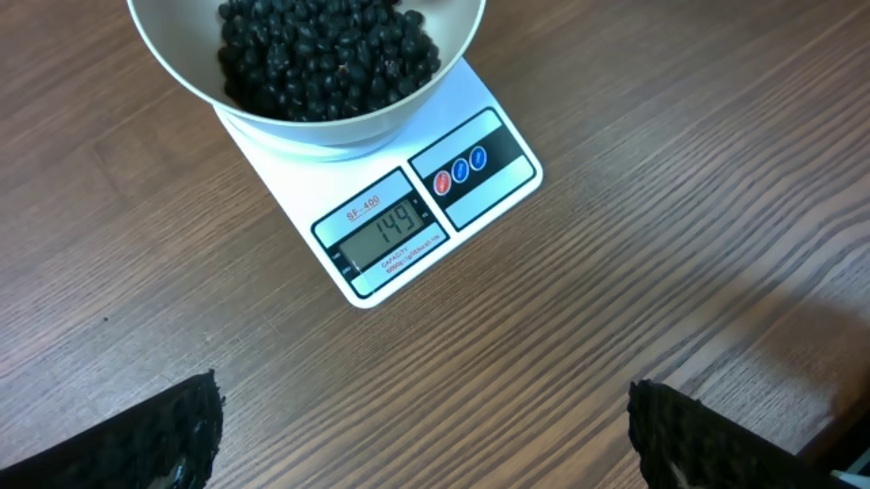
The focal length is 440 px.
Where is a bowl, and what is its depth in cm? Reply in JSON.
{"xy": [180, 25], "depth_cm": 22.1}
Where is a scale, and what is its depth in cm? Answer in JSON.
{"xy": [388, 198], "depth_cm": 27.3}
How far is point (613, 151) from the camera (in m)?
0.314
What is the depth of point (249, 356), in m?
0.271
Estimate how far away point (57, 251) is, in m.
0.271
